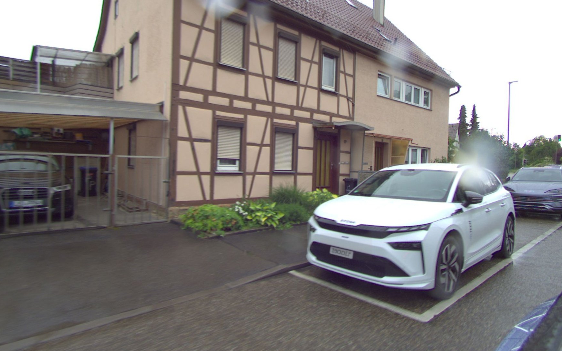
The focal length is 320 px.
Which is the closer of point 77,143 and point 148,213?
point 148,213

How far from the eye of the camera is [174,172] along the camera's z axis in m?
7.64

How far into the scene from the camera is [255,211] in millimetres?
7174

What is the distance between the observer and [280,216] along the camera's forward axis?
24.4ft

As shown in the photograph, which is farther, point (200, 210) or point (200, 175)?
point (200, 175)

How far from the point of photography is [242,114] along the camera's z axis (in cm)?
885

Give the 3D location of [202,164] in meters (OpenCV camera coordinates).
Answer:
(-2.00, -0.27, 8.11)

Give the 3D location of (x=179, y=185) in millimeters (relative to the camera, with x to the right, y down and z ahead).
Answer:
(-2480, 232, 7744)

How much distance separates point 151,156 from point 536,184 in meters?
11.9

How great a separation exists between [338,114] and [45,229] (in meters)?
9.04

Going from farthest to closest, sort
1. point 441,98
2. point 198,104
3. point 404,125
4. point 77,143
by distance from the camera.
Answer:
point 441,98
point 404,125
point 77,143
point 198,104

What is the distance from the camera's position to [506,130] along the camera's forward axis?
71.9 ft

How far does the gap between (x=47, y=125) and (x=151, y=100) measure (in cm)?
573

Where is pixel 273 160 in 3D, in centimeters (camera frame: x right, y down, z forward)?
(-25, -42, 961)

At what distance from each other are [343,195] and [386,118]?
9413mm

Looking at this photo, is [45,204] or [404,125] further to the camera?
[404,125]

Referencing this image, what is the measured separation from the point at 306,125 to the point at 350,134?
223 centimetres

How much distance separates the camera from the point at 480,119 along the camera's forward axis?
67.7 metres

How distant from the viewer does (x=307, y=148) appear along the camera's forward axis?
1054cm

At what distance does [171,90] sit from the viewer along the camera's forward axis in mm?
7551

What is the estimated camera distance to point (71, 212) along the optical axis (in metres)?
7.39

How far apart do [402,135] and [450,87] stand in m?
5.29

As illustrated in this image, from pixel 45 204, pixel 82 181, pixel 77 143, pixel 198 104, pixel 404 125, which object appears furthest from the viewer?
pixel 404 125
